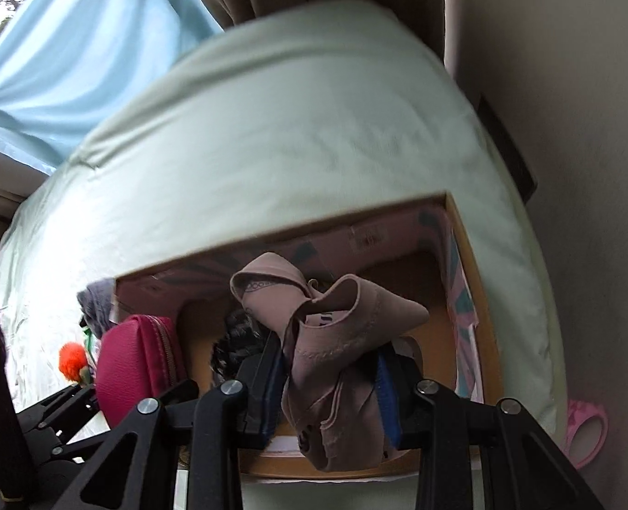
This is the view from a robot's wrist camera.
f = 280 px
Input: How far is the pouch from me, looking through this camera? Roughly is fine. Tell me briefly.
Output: 5 inches from the camera.
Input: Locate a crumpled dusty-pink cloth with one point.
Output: x=340, y=339
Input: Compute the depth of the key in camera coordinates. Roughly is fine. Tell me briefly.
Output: I can't tell, because I don't see any key.
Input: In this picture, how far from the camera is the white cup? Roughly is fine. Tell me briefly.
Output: This image doesn't seem to have a white cup in it.
